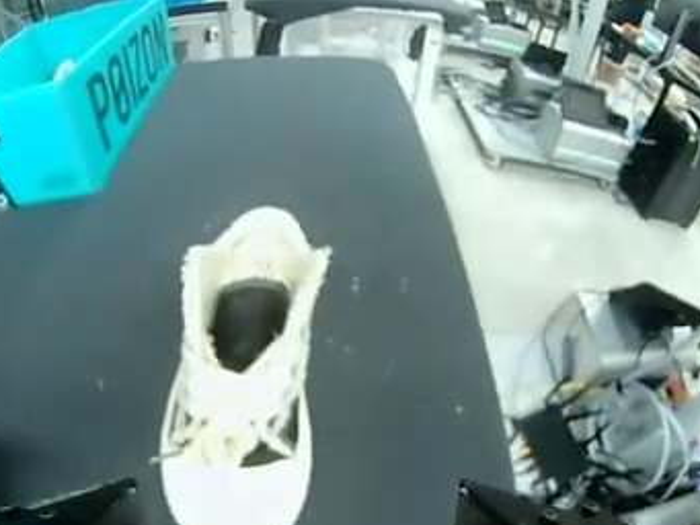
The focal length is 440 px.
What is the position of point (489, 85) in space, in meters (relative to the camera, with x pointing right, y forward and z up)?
(0.841, 2.349, 1.073)

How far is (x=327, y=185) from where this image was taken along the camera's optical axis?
1.570 ft

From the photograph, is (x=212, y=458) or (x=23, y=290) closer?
(x=212, y=458)

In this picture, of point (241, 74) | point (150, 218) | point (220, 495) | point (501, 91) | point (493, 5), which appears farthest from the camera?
point (493, 5)

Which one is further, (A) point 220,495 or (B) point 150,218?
(B) point 150,218

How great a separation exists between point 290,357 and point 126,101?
45.9cm

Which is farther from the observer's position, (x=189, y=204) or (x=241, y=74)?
(x=241, y=74)

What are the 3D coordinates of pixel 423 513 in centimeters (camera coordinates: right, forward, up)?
(5.5, 25.7, -16.7)

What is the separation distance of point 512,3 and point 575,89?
84.22 inches

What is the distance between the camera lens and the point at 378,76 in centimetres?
72.2

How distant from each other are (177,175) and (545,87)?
2.203 metres

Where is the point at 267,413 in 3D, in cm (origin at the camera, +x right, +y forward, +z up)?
(-4.5, 22.7, -8.3)

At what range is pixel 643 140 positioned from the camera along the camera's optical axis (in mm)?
1767

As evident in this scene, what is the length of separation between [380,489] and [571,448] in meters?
0.909

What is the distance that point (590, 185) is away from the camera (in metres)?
2.003

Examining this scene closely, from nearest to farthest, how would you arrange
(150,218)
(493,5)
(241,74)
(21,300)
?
(21,300) → (150,218) → (241,74) → (493,5)

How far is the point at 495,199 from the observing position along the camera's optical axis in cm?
176.3

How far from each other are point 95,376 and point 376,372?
225mm

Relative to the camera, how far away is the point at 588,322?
960 millimetres

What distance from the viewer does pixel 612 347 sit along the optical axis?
3.020ft

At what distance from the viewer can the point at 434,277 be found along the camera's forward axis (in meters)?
0.404

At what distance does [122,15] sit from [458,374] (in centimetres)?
77.2

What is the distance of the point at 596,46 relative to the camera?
1818mm
